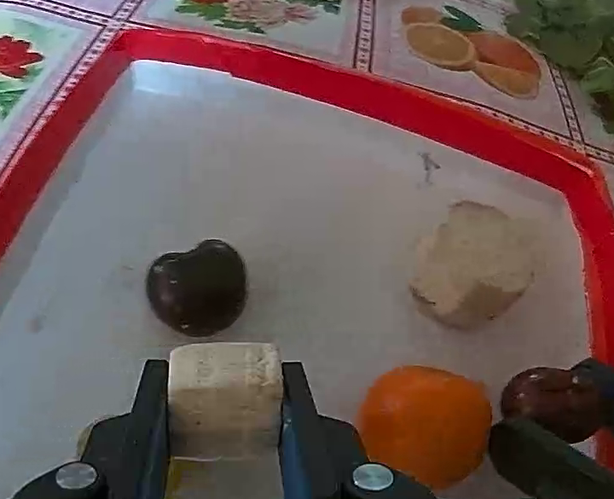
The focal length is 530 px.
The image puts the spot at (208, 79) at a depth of 195 millimeters.
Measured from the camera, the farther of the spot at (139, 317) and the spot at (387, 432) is the spot at (139, 317).
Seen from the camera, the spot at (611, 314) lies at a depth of 164 millimeters.
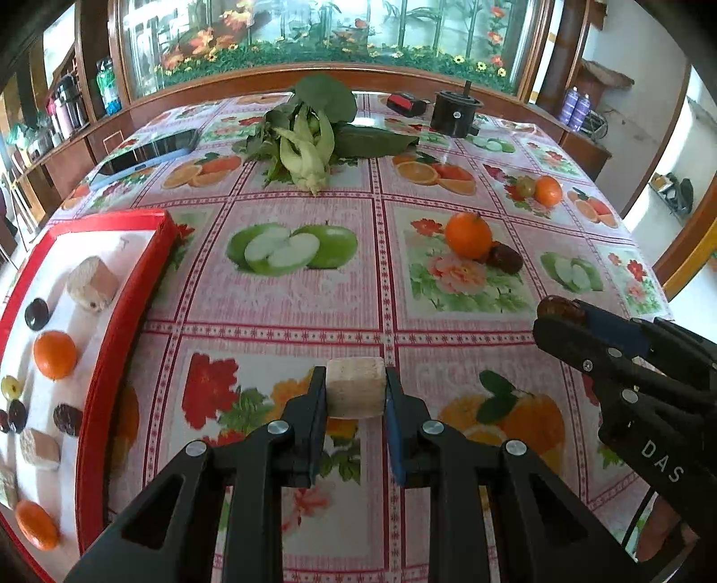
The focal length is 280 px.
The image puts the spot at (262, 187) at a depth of 211 millimeters.
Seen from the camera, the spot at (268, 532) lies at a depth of 41 millimeters.
